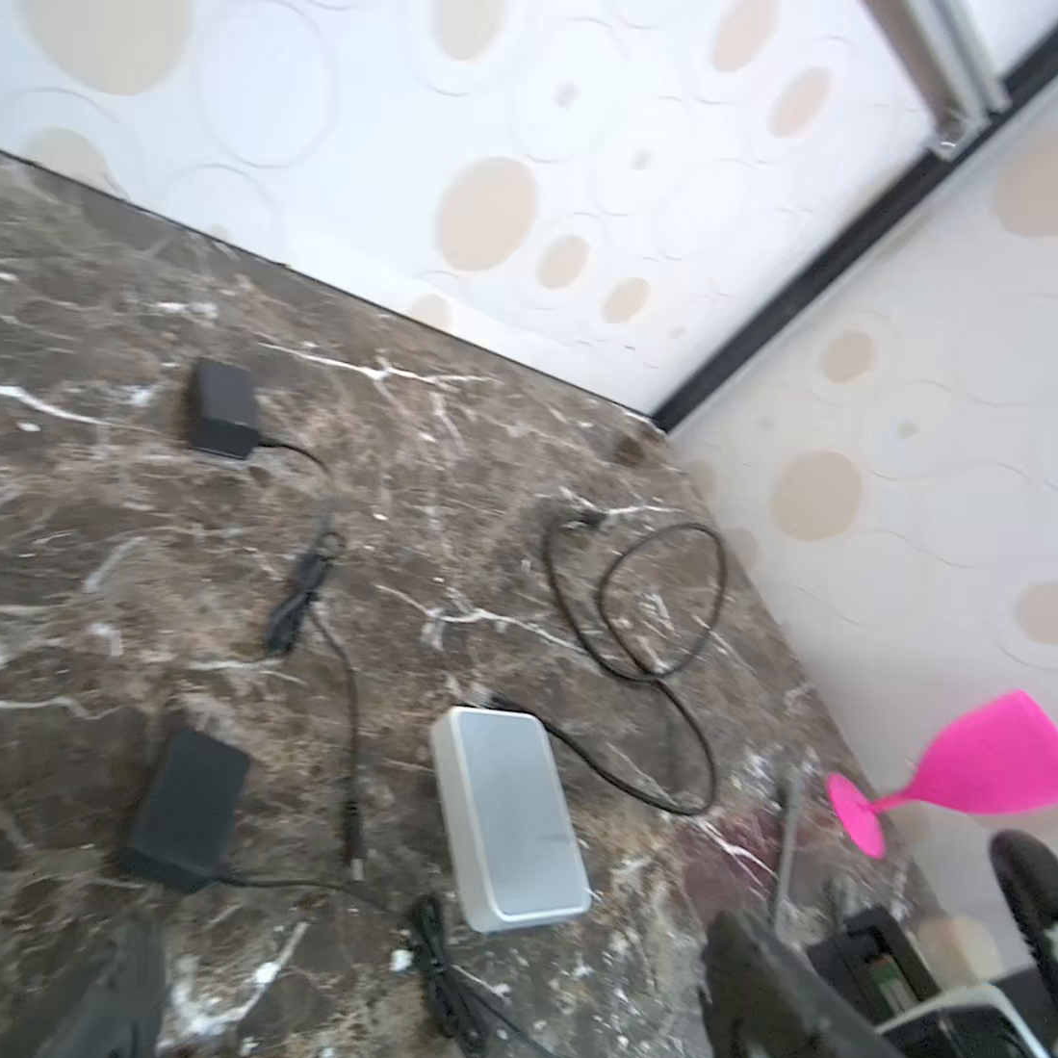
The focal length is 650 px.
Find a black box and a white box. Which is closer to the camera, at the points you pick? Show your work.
Black box: pixel (176, 844), depth ≈ 24.4 cm
White box: pixel (523, 884), depth ≈ 32.1 cm
Compare the depths: 24.4 < 32.1
Answer: black box
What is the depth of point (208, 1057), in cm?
23.2
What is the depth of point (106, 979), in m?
0.078
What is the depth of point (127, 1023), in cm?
8.3
